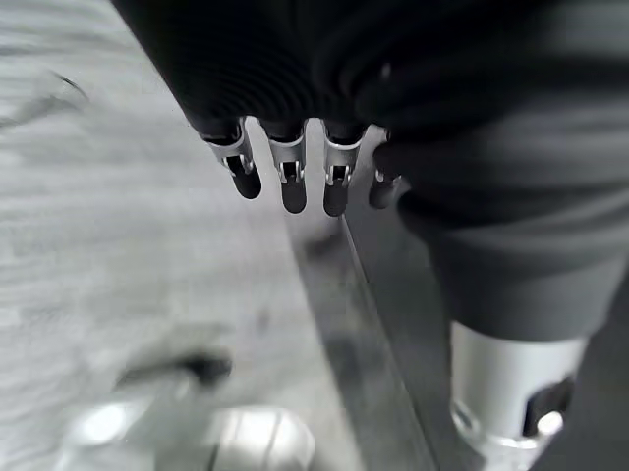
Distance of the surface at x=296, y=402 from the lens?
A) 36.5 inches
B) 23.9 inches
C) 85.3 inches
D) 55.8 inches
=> B
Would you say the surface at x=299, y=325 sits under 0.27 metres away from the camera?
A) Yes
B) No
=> B
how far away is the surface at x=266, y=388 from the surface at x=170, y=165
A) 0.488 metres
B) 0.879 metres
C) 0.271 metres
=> A
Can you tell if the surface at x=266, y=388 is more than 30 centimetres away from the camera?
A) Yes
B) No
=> A
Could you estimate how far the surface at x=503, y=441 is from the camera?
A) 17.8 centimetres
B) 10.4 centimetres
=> B
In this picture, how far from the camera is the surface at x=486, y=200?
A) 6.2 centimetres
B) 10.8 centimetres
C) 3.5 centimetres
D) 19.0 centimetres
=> A
